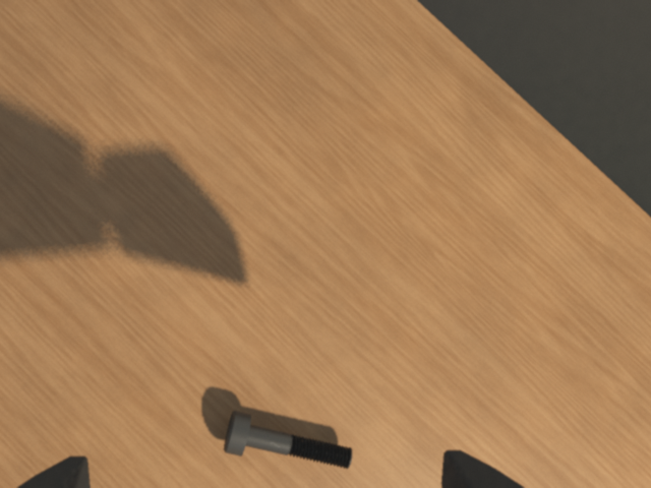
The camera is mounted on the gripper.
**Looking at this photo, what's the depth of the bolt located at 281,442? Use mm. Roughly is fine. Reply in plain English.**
I'd say 218 millimetres.

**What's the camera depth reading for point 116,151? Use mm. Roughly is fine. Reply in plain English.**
About 239 millimetres from the camera.

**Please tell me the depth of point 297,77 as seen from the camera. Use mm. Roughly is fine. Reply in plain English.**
Maybe 263 millimetres.

